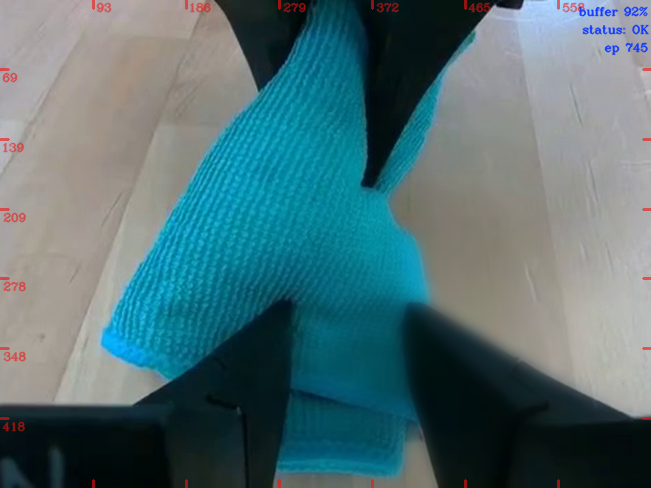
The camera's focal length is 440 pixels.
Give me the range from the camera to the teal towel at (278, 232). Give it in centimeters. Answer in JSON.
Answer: {"answer_cm": 10.5}
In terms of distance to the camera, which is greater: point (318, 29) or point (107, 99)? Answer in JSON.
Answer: {"answer": "point (107, 99)"}
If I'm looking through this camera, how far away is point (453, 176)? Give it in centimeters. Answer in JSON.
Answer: {"answer_cm": 15.5}
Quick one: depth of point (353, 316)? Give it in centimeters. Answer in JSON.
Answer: {"answer_cm": 11.1}
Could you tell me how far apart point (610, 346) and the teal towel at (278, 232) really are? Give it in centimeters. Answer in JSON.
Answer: {"answer_cm": 10.1}
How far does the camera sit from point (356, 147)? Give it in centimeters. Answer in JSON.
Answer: {"answer_cm": 11.8}
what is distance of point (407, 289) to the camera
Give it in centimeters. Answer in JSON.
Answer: {"answer_cm": 11.6}
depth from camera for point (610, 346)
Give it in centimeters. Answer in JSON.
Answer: {"answer_cm": 12.7}
